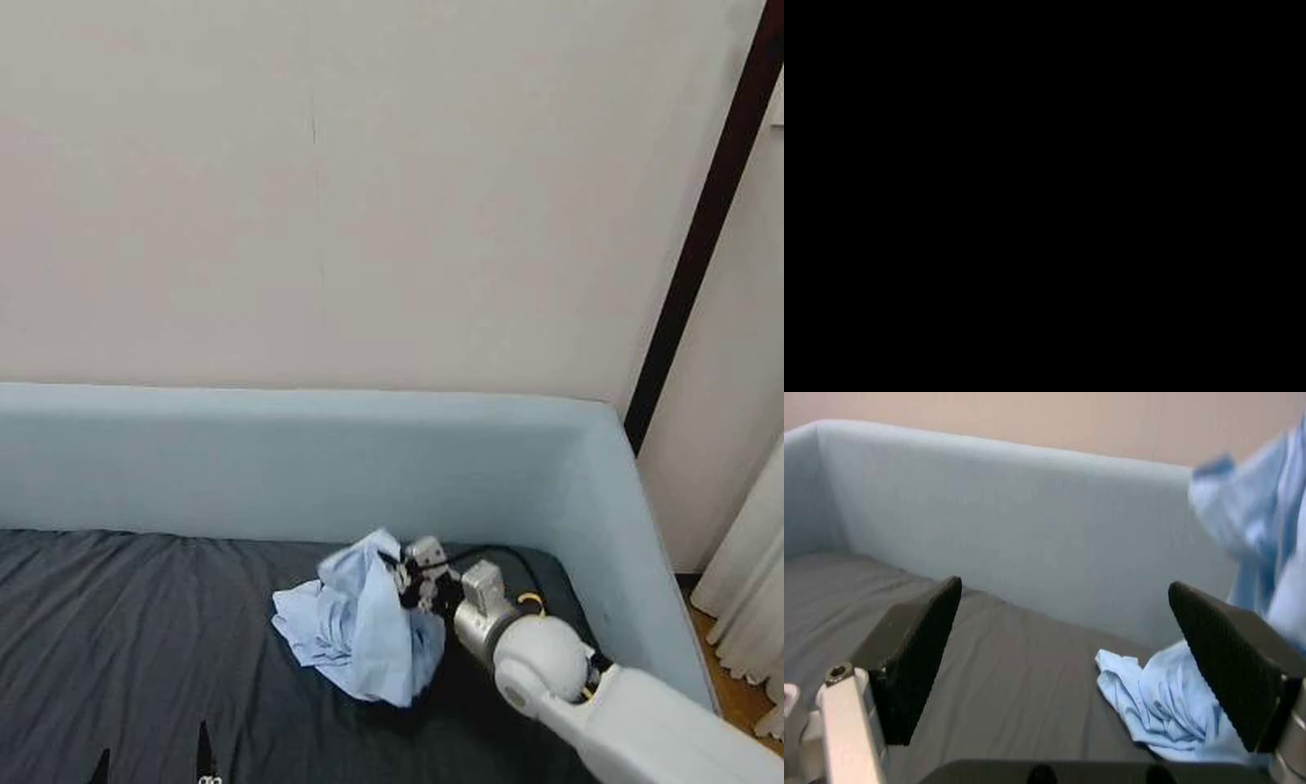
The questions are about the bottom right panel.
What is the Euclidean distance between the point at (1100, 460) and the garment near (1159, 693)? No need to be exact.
about 48 centimeters
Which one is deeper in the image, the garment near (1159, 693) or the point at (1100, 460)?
the point at (1100, 460)
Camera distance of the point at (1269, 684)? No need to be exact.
about 7 centimeters
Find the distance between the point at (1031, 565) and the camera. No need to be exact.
about 81 centimeters
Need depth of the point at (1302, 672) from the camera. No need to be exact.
about 7 centimeters
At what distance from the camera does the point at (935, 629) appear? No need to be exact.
about 10 centimeters
